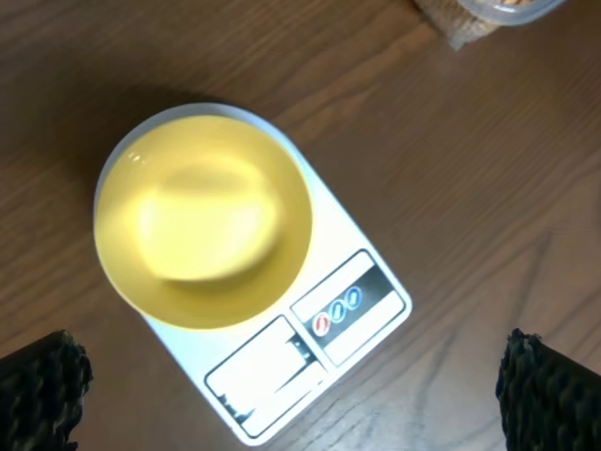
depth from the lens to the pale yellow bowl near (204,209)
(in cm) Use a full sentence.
The distance from the camera to the pale yellow bowl near (204,209) is 28.4 cm.

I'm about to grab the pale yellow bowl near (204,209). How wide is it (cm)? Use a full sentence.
A grasp on the pale yellow bowl near (204,209) requires a jaw opening of about 12.0 cm.

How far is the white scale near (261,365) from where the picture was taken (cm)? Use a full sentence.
The white scale near (261,365) is at a depth of 29.5 cm.

